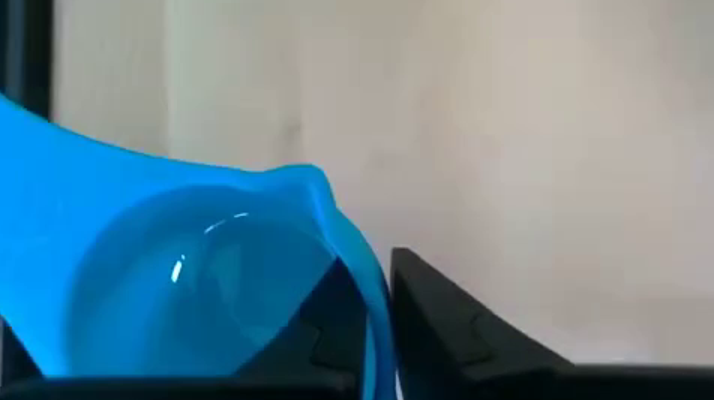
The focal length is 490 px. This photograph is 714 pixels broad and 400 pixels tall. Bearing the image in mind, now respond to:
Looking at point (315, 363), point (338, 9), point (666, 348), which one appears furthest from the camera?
point (338, 9)

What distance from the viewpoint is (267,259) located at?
10.8cm

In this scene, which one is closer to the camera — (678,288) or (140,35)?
(678,288)

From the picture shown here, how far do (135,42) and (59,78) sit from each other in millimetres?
32

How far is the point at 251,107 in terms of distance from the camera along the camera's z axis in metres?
0.152

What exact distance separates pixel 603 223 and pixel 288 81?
10.0 centimetres

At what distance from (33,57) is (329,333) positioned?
174 millimetres

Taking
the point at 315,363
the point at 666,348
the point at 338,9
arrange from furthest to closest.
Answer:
the point at 338,9 → the point at 666,348 → the point at 315,363

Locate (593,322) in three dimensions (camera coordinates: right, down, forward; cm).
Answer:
(6.2, 3.2, 13.0)

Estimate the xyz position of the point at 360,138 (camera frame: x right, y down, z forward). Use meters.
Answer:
(0.001, -0.018, 0.145)

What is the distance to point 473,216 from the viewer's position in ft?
0.451

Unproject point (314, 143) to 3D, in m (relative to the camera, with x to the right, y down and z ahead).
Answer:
(-0.013, -0.017, 0.147)

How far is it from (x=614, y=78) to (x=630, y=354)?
7.4 cm

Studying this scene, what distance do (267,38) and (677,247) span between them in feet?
0.433

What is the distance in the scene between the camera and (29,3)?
17.5 cm

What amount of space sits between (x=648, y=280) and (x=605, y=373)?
4.26 inches

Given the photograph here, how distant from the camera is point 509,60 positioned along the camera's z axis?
0.141 m

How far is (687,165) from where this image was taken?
13.1 centimetres

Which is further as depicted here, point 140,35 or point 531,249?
point 140,35

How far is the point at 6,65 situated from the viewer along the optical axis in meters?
0.170

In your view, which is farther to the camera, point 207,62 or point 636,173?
point 207,62

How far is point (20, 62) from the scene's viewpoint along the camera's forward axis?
0.559ft

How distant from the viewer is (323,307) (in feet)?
0.247
